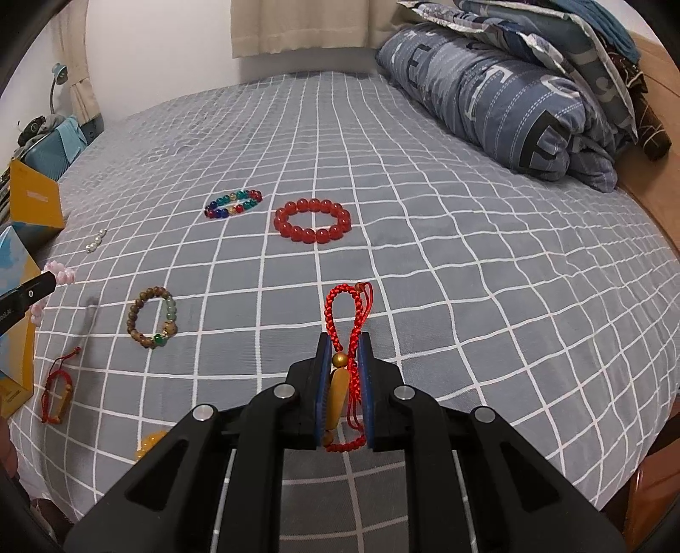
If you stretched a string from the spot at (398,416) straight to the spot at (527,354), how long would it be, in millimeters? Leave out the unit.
161

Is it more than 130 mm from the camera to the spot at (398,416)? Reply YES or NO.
NO

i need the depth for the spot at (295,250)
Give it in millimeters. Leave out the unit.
240

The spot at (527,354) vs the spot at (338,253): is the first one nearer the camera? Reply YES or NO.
YES

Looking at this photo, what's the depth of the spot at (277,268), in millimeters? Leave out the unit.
225

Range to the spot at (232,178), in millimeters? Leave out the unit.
353

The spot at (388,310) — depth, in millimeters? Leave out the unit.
198

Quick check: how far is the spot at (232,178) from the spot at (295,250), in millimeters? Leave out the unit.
212

